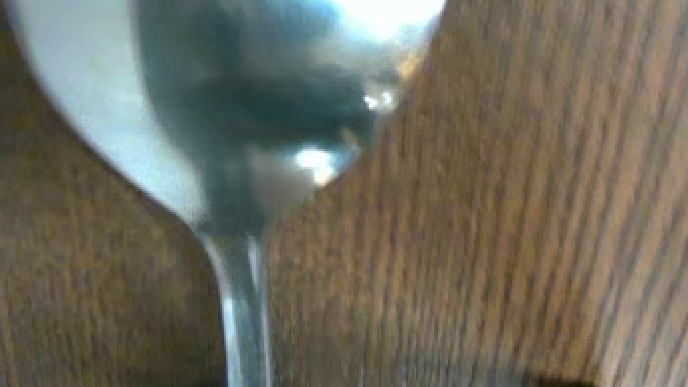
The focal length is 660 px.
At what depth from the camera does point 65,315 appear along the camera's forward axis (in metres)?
0.09

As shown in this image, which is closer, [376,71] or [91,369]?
[376,71]

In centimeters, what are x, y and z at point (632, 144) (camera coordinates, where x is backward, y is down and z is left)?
(-7.4, -0.6, -3.4)

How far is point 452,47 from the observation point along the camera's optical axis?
72 mm

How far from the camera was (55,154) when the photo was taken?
82 mm

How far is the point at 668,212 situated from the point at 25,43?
7.5cm

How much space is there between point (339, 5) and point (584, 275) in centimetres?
4.7

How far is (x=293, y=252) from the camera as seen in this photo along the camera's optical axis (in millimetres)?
85

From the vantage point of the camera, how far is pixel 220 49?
0.216 ft

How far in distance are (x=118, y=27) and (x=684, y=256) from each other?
0.235 feet

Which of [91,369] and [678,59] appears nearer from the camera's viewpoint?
[678,59]

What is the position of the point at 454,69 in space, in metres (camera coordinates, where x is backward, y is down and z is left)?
(-0.073, -0.014, -0.013)

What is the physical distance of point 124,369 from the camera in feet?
0.31

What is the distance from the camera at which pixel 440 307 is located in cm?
8.7

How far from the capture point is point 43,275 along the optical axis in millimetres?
90

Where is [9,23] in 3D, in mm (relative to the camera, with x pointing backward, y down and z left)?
(-75, -19, 37)

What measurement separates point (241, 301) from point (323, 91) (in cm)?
3.3

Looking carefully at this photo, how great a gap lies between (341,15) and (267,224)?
2.8 cm

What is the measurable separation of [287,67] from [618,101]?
0.04 metres

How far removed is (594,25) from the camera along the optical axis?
69 millimetres
